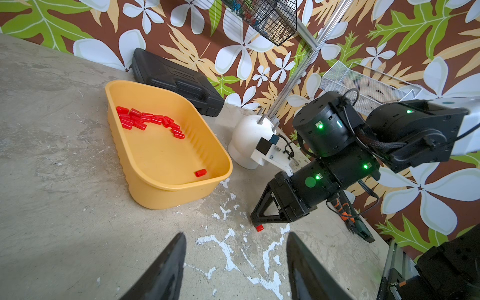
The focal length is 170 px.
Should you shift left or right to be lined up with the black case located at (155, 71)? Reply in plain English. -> Hmm, left.
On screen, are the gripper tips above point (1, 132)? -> No.
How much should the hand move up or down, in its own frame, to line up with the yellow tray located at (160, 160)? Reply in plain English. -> It's 70 mm down.
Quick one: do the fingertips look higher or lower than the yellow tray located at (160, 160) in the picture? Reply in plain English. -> The fingertips are lower in the picture.
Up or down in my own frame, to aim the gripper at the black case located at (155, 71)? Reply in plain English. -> The gripper should go up.
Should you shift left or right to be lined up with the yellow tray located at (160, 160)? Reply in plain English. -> Hmm, left.
